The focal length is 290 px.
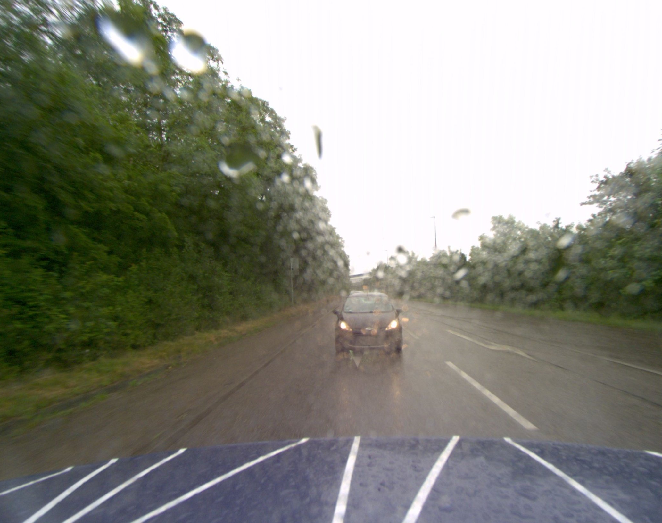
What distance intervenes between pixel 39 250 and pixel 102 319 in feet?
5.86

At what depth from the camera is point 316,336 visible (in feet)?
34.8

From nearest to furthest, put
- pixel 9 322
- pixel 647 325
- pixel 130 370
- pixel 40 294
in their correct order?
pixel 9 322 < pixel 40 294 < pixel 130 370 < pixel 647 325

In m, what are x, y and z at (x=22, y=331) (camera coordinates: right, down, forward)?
(-5.00, 1.19, 5.20)

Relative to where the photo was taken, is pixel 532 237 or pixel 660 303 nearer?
pixel 660 303

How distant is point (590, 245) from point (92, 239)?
21.9 meters

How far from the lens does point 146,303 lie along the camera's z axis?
7.89 meters

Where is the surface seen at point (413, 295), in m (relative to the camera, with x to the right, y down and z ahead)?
(13.08, 5.36, 44.16)

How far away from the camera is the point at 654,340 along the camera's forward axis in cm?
754

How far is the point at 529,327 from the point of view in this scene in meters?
10.6

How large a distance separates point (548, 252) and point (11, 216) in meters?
23.6

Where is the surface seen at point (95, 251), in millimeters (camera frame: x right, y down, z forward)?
(-5138, -168, 7038)

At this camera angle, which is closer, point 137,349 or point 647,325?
point 137,349

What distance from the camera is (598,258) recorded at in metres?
12.0

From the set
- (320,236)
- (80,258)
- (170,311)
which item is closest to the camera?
(80,258)

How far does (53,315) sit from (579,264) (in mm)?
21179

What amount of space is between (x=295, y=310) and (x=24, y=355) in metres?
16.9

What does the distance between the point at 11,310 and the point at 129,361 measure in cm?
234

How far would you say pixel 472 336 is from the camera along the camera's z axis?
9.25m

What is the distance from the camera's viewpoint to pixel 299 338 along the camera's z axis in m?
9.75

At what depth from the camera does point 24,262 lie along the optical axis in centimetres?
635

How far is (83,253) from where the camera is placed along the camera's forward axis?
708cm

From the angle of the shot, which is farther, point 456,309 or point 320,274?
point 320,274
